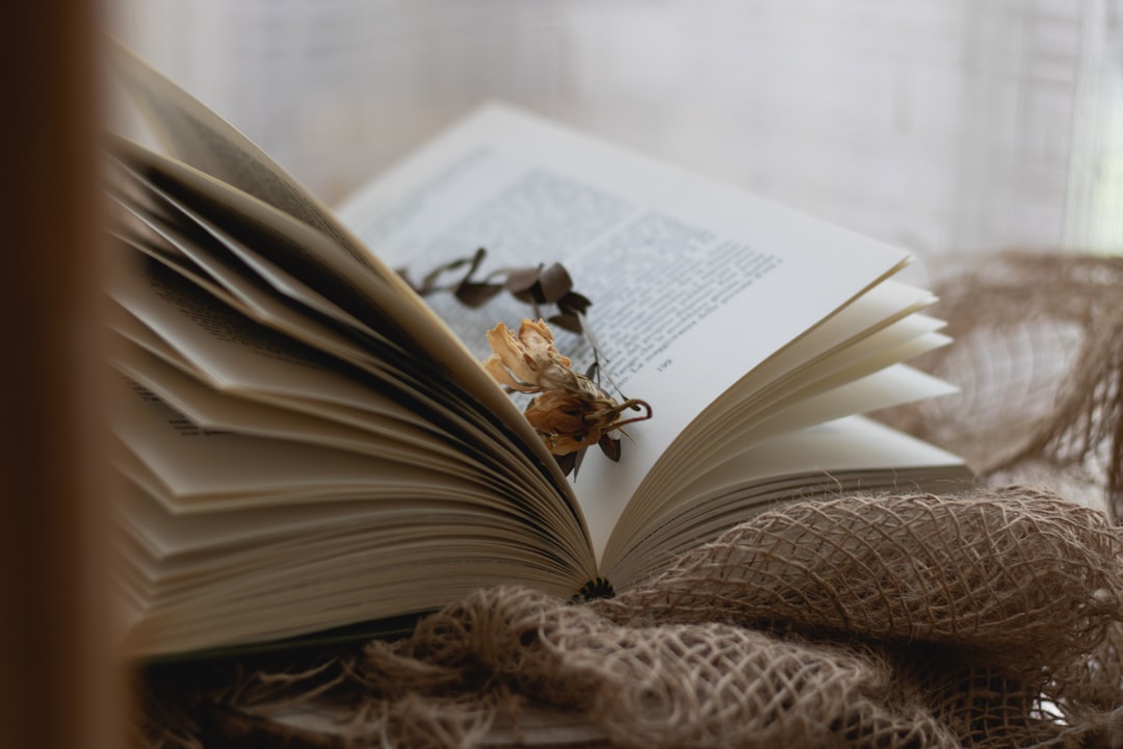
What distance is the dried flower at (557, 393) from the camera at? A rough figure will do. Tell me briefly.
Close to 480 millimetres.
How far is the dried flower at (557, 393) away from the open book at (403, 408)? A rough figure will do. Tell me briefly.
58 millimetres or so.
